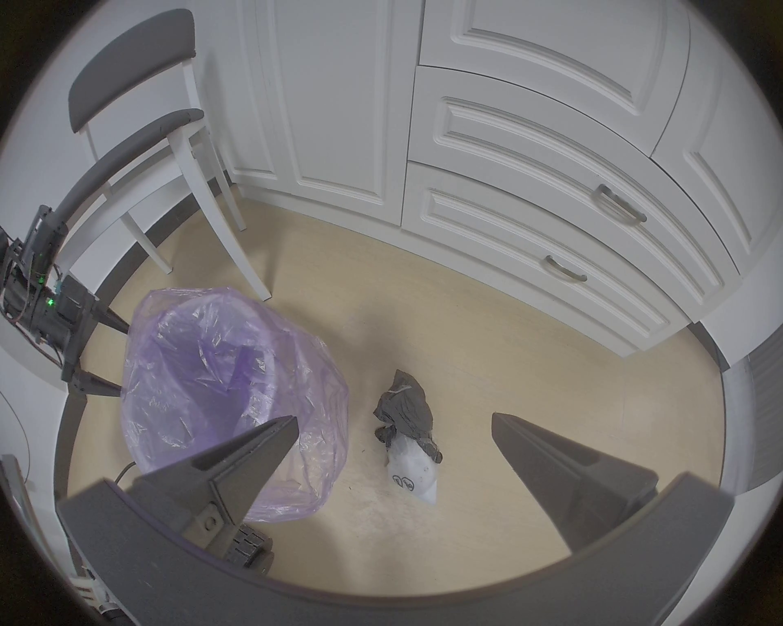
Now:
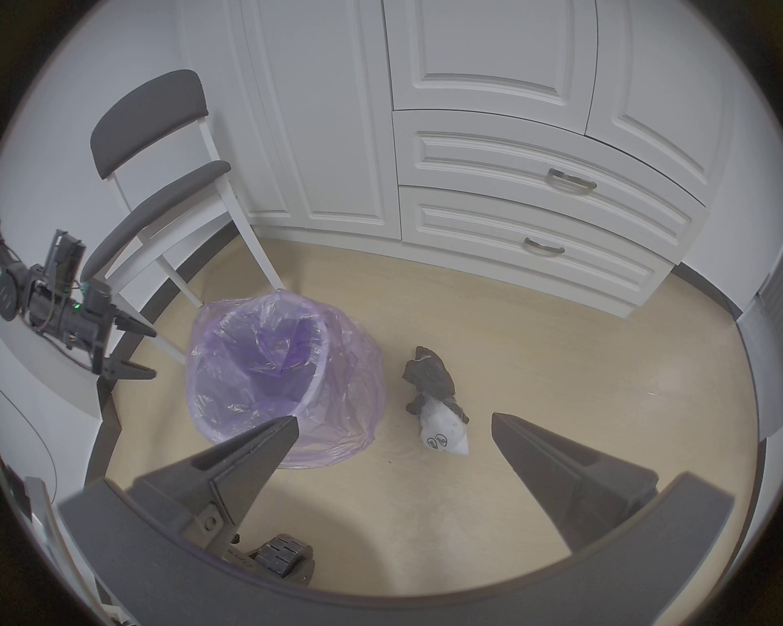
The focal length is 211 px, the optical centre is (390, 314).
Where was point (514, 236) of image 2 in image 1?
[534, 250]
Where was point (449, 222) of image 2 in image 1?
[461, 216]
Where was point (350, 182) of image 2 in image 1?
[348, 148]
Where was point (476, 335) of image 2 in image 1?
[467, 356]
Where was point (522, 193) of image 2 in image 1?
[558, 203]
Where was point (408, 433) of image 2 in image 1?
[373, 460]
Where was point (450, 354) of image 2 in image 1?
[434, 375]
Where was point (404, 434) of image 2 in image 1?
[369, 460]
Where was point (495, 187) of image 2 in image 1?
[528, 188]
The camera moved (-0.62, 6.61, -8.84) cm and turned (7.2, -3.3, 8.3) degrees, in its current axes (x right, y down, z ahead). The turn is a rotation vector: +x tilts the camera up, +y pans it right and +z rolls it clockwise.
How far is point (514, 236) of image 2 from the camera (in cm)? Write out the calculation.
Same point in image 1: (534, 250)
Lens distortion: too large to triangulate
Estimated depth ≈ 47.5 cm
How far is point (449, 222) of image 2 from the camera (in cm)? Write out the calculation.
Same point in image 1: (461, 216)
Lens distortion: small
Without the rotation = (461, 216) rotated by (-7.2, 3.3, -8.3) degrees = (458, 235)
Shift in y = 235 - 222 = 13 px
Pixels from centre = 235 - 314 = -79 px
Depth = (focal length × move down - pixels from centre × move ahead) / shift = (211 × 6.61 - (-79) × (-8.84)) / 13 = (1394.71 - 698.36) / 13 = 696.35 / 13 = 53.6 cm
